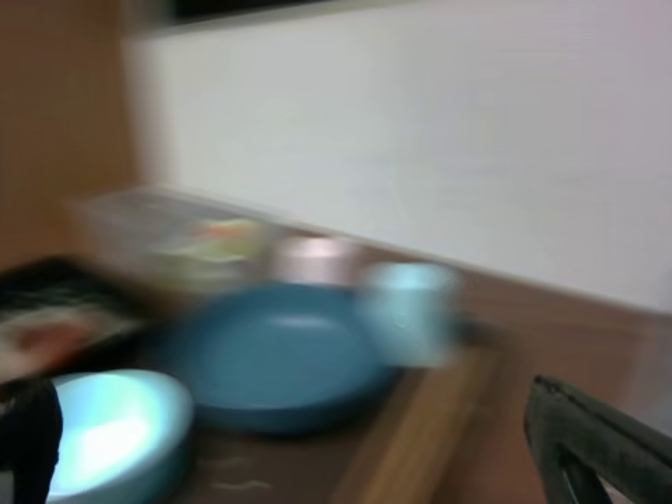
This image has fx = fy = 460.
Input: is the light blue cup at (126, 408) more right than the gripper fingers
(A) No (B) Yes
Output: (A)
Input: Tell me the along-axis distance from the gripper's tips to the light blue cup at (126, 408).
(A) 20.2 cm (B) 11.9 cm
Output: (A)
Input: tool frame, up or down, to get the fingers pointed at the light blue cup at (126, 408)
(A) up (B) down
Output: (B)
